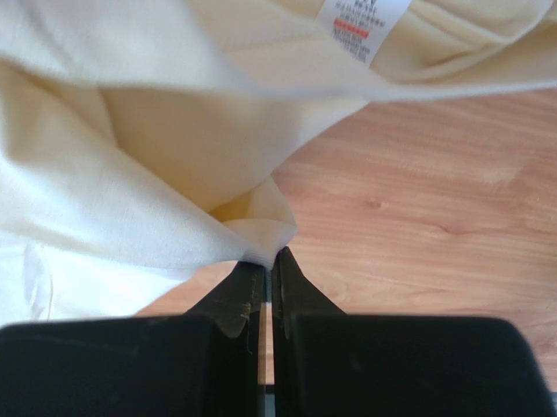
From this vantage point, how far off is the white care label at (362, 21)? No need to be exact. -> 137 mm.
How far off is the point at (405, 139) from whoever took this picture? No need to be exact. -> Roughly 176 mm.
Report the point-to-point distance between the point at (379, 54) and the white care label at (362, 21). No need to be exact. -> Estimated: 15 mm.
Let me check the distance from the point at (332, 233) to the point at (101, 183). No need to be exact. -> approx 130 mm
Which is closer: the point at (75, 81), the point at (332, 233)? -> The point at (75, 81) is the nearer one.
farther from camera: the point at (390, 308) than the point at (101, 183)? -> Yes
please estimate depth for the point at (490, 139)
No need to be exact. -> 180 mm, roughly.
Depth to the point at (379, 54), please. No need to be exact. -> Roughly 146 mm from the viewpoint.
